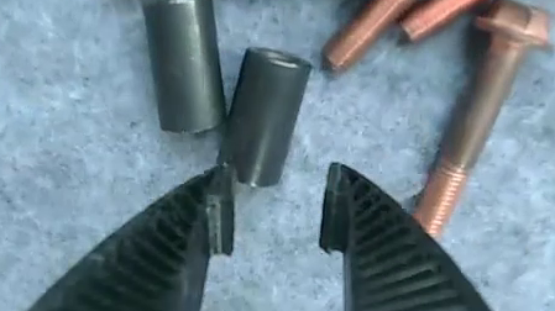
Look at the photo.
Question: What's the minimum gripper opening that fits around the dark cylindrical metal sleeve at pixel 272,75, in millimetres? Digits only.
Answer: 17

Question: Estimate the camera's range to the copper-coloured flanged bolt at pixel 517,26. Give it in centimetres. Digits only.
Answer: 13

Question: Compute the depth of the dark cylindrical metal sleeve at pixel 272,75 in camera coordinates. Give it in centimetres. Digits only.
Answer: 14

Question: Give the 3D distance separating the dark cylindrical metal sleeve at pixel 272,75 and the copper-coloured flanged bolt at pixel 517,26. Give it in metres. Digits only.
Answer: 0.06

